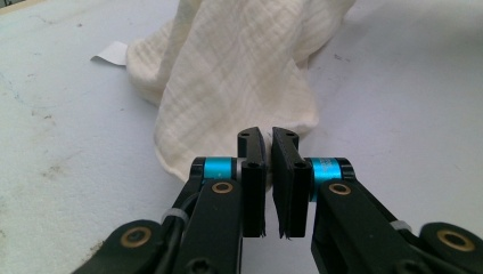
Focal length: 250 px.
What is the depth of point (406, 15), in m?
0.288
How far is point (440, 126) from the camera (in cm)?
18.7
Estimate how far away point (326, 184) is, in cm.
7.2
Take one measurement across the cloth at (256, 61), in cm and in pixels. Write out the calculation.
True size: about 18.3 cm
Opposite edges: (152, 102), (334, 31)
Apparent size = sqrt((334 - 152)^2 + (102 - 31)^2) = 195 px
